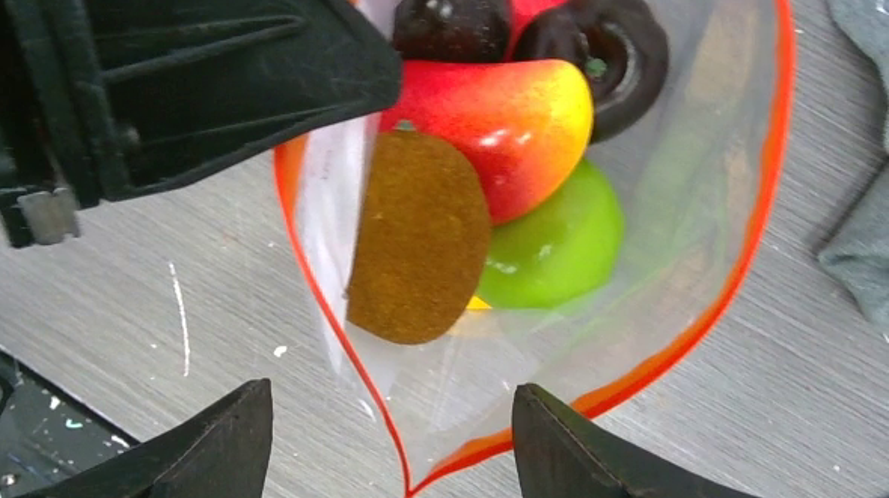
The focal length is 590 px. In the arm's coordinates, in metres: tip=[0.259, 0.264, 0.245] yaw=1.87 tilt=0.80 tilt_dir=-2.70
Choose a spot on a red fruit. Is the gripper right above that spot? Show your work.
Red fruit: pixel (519, 119)
Where the gripper would land: (452, 321)
Offset right in the image ≈ 0.034 m
Offset up in the image ≈ 0.083 m
Image right, in the arm's axes = (cos(yaw), sin(yaw)) = (cos(1.87), sin(1.87)) = (-0.295, 0.956)
Image up, in the arm's axes = (-sin(yaw), cos(yaw)) = (-0.956, -0.295)
Move = offset right × image right + offset up × image up = 0.034 × (-0.295, 0.956) + 0.083 × (-0.956, -0.295) = (-0.089, 0.008) m
Goal = tip + move = (0.259, 0.264) + (-0.089, 0.008) = (0.170, 0.272) m
Distance to move = √((-0.089)² + 0.008²) = 0.089 m
Lined up (within 0.02 m)? 0.089 ≥ 0.02, so no
